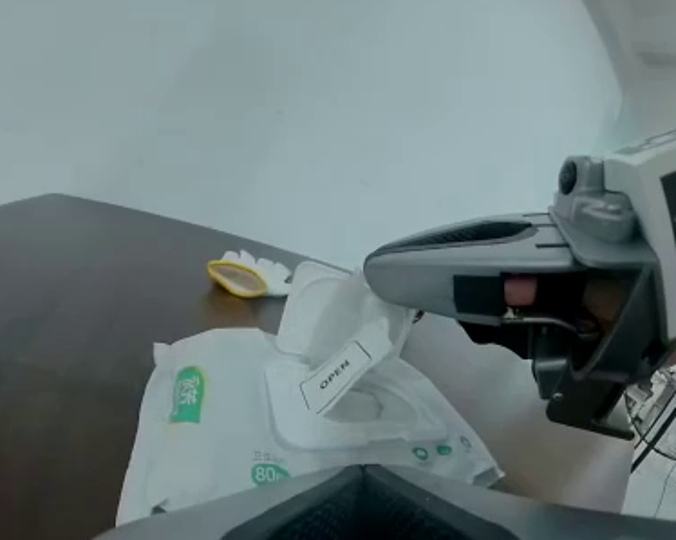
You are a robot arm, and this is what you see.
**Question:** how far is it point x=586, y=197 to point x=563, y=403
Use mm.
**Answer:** 109 mm

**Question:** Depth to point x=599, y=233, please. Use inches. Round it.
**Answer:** 4 in

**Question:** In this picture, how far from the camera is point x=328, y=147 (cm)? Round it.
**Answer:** 75 cm

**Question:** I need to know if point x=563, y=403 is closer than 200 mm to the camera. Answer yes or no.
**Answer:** Yes

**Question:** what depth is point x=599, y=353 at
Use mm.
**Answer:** 82 mm

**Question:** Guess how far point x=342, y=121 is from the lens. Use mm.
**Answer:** 740 mm

